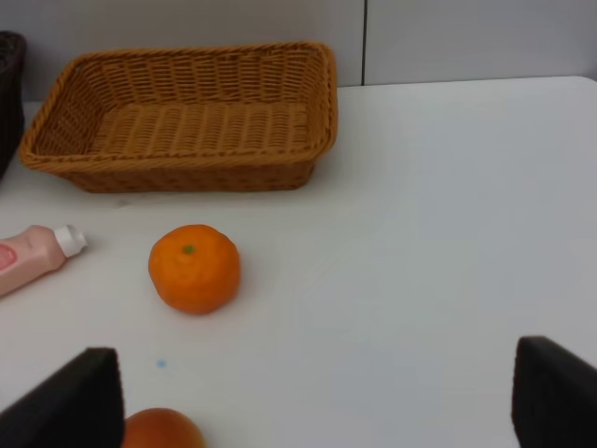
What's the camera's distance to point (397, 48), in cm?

64.3 centimetres.

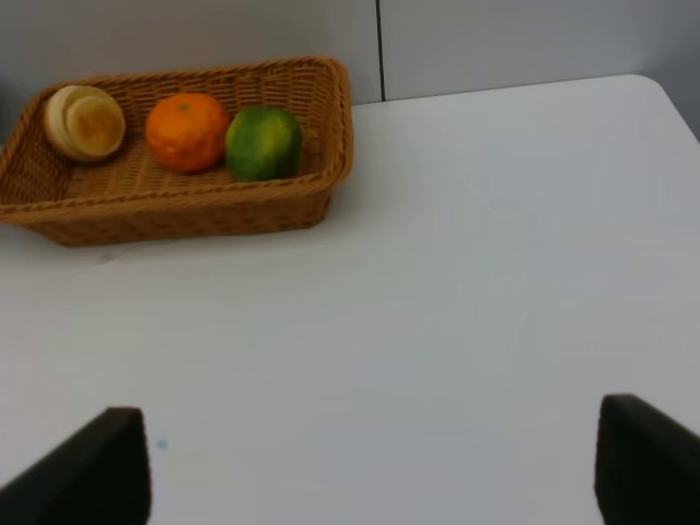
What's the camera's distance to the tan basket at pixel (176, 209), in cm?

50.2 centimetres.

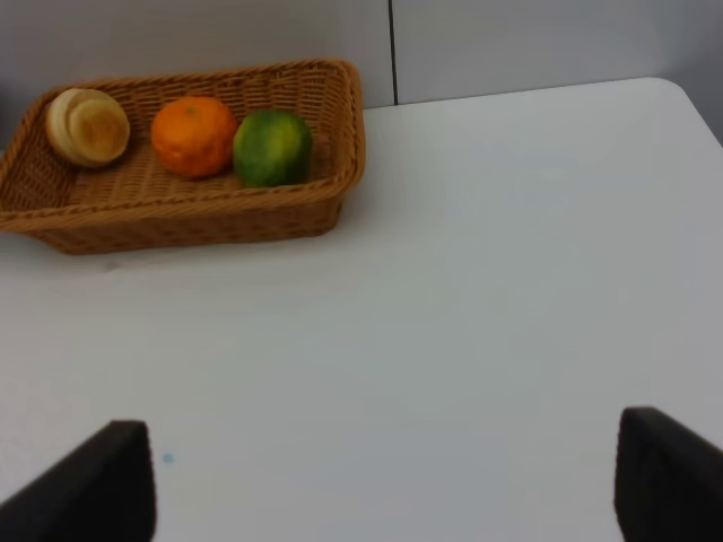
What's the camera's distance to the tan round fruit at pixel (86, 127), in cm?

58.4 centimetres.

